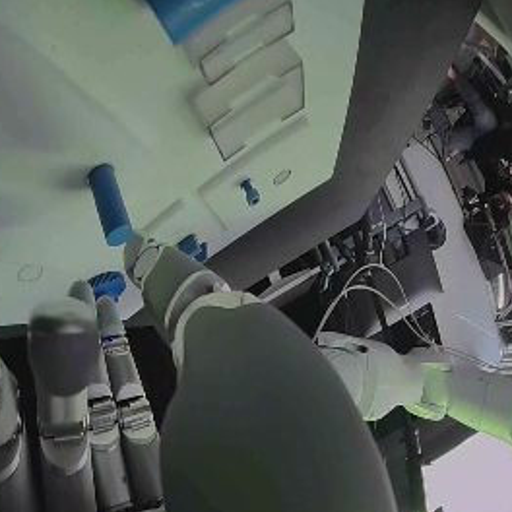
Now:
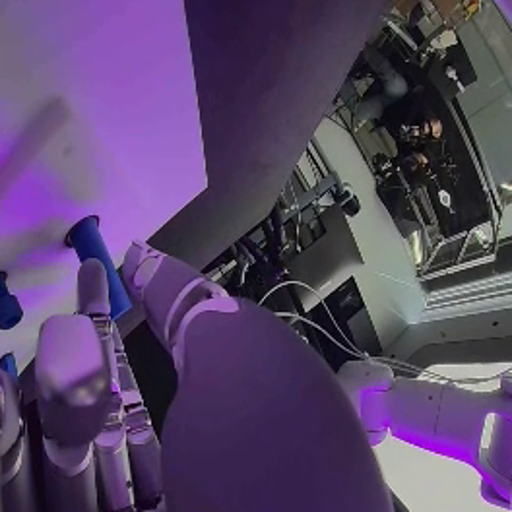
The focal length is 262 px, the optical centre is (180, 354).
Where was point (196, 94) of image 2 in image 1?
[341, 125]
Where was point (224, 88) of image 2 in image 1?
[352, 124]
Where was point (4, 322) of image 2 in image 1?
[250, 203]
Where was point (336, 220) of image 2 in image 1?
[420, 244]
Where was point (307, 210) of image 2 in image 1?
[392, 230]
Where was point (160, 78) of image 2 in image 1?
[331, 117]
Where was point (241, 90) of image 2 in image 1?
[360, 126]
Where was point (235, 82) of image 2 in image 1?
[358, 122]
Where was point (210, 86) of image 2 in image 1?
[347, 123]
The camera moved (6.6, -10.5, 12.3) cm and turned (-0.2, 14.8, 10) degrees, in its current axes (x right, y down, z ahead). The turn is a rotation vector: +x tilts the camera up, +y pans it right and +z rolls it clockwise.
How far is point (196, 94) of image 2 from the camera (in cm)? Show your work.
Match in image 1: (341, 125)
Lens distortion: too large to triangulate
Depth by eye ~ 10.7 cm
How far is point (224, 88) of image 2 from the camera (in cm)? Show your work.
Match in image 1: (352, 124)
Lens distortion: too large to triangulate
Depth by eye ~ 11.5 cm
